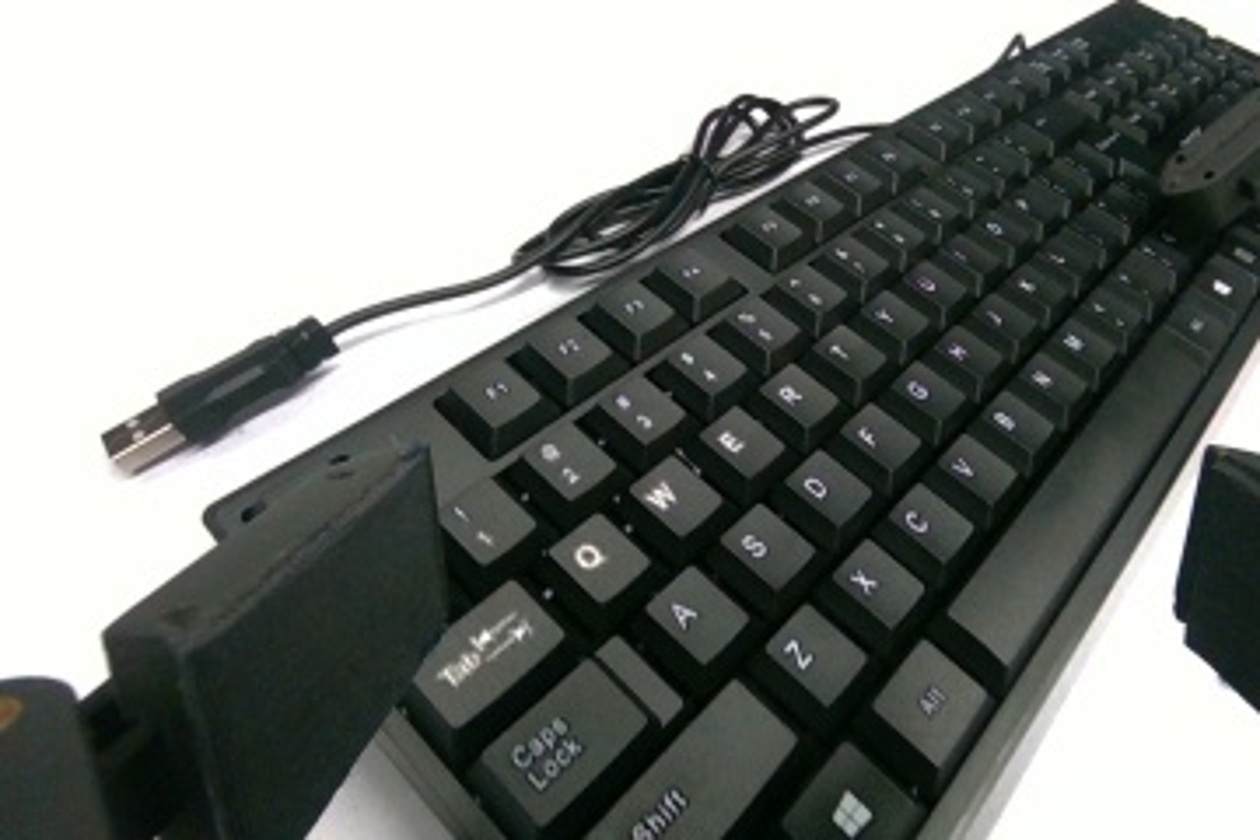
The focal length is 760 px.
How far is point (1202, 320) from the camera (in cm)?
20.9
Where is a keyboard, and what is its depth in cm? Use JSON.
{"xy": [806, 463], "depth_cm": 15.4}
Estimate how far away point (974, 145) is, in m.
0.255
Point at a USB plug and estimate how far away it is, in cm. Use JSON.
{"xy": [218, 393], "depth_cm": 15.5}
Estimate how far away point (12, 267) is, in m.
0.180
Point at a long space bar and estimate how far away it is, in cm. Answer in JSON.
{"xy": [1002, 610], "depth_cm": 14.2}
